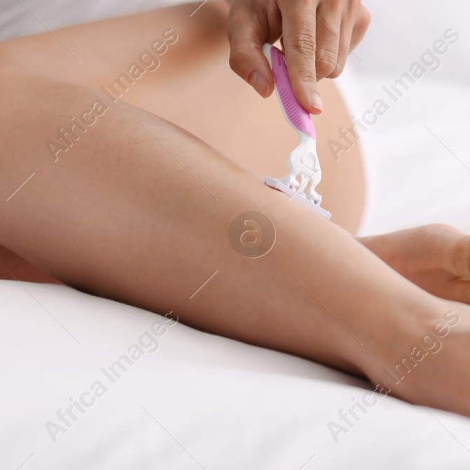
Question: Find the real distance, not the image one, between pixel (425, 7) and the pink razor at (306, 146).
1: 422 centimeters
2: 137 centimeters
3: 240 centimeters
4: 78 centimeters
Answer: 4

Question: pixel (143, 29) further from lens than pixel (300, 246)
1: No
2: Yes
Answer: 2

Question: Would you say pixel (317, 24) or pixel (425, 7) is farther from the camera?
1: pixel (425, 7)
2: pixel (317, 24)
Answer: 1

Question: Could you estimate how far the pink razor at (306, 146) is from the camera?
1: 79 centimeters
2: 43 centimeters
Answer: 1

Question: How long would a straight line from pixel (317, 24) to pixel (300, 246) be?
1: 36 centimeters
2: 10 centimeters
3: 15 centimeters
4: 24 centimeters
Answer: 3

